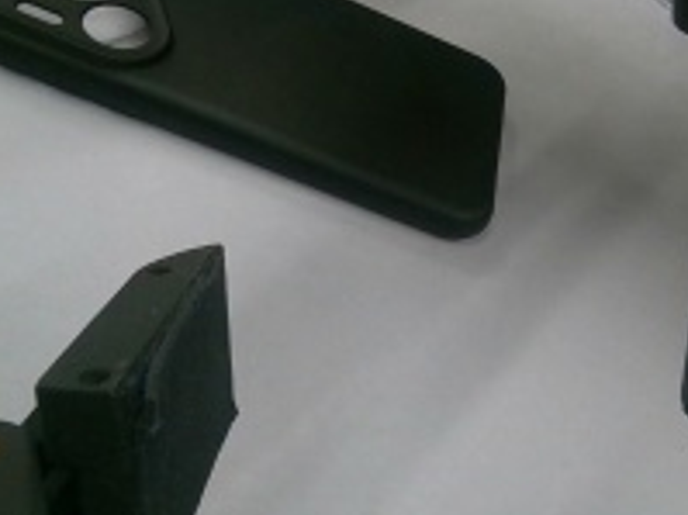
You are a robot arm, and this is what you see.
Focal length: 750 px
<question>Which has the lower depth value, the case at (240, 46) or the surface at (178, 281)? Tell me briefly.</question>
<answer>The surface at (178, 281), I think.</answer>
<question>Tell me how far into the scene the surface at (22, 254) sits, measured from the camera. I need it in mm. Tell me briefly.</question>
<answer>Close to 171 mm.</answer>
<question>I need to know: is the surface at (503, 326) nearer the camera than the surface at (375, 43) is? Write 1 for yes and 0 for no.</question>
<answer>1</answer>
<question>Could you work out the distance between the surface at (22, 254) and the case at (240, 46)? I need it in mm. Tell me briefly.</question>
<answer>About 86 mm.</answer>
